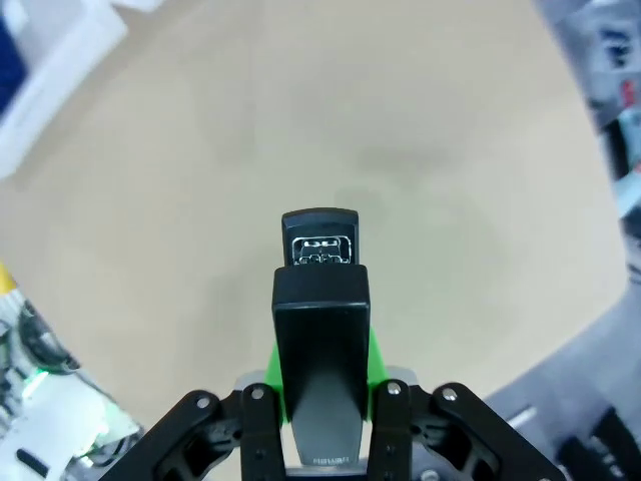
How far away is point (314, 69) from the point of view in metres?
0.249

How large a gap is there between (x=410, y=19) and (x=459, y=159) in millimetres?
118

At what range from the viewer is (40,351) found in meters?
0.469

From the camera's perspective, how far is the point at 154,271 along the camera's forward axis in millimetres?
307

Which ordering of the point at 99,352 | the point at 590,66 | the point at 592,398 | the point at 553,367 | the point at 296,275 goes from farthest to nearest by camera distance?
the point at 592,398
the point at 553,367
the point at 590,66
the point at 99,352
the point at 296,275

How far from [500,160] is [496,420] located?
24.5 cm

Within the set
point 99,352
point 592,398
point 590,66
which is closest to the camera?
point 99,352

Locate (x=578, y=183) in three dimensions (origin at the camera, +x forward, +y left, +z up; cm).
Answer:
(27.7, -24.1, 6.0)

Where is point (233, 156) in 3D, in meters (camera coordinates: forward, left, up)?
(0.272, 0.068, 0.071)

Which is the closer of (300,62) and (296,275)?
(296,275)

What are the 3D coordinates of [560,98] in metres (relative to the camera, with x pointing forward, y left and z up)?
(0.250, -0.209, 0.130)

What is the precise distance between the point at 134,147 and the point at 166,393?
0.858ft

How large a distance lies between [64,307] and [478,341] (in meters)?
0.437

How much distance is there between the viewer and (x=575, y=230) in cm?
29.4

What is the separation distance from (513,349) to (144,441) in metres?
0.368

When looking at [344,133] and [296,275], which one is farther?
[344,133]

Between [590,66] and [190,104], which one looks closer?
[190,104]

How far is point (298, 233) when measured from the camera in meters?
0.135

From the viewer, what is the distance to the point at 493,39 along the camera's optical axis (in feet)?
0.772

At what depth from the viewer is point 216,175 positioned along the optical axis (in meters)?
0.278

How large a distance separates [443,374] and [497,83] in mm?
283

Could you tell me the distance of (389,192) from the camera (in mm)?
283

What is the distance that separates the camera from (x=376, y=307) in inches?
12.57
